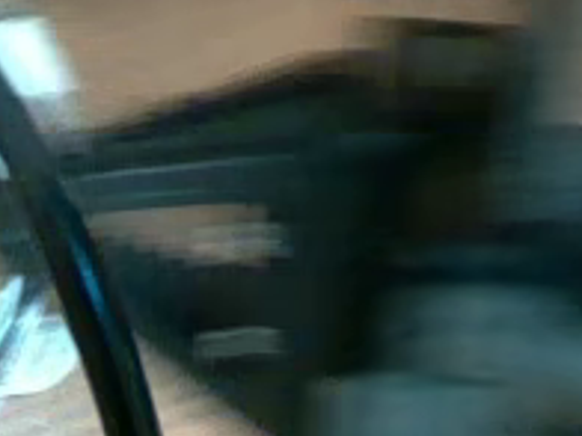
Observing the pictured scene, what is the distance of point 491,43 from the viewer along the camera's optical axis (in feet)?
0.584

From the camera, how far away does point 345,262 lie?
0.156 metres

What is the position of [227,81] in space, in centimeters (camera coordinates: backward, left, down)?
(-33.0, 2.3, -4.7)

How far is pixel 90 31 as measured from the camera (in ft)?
0.969

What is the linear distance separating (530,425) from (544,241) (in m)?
0.030

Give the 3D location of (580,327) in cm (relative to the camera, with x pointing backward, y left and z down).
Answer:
(-15.2, -4.2, 1.6)

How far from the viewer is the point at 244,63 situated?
0.335 meters

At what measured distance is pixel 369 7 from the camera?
36.9cm

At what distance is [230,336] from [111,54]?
0.499 ft

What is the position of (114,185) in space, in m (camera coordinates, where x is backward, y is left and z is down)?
(-0.177, 0.033, -0.006)

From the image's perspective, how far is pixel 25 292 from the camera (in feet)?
0.958

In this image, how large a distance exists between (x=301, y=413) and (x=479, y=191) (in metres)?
0.047

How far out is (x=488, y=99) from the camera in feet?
0.540

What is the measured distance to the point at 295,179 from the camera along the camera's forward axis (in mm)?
158

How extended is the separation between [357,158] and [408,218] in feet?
0.040

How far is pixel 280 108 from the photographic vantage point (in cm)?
16.8

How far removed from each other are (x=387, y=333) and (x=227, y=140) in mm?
44
